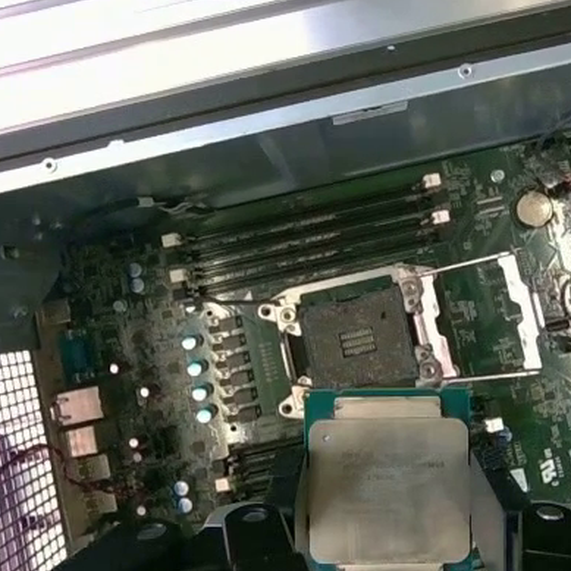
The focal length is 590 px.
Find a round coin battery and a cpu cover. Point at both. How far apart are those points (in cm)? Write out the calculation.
Round coin battery: at (529, 204), depth ≈ 32.7 cm
Cpu cover: at (489, 316), depth ≈ 32.8 cm
Difference across the image ≈ 6.6 cm
Depth difference = 32.8 − 32.7 = 0.1 cm
Total distance = √(difference across the image² + depth difference²) = √(6.6² + 0.1²) = 6.6 cm
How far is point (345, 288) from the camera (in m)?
0.329
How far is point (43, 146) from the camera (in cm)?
18.7
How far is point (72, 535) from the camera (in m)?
0.291
